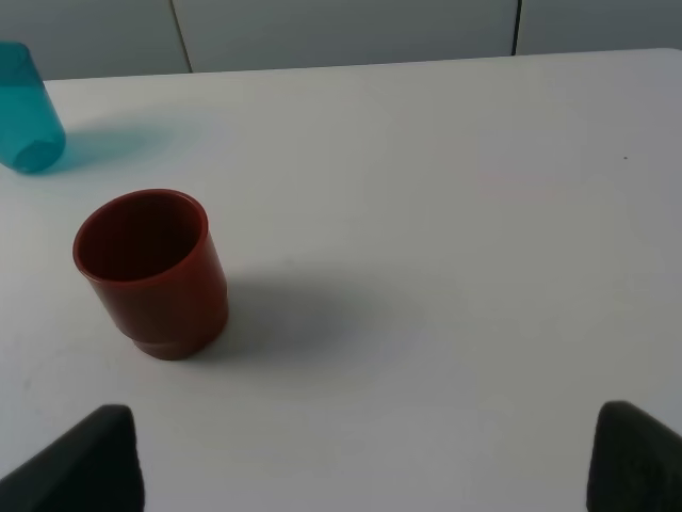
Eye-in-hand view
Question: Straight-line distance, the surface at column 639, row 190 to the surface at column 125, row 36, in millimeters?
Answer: Just about 540 millimeters.

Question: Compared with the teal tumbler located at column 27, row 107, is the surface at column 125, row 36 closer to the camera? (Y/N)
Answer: N

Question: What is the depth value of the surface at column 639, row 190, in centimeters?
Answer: Looks like 46.0 centimeters.

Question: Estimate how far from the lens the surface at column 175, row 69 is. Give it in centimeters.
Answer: It's 72.6 centimeters away.

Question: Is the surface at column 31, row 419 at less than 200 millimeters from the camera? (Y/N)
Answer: N

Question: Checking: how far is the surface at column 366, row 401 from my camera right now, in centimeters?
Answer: Approximately 35.3 centimeters.

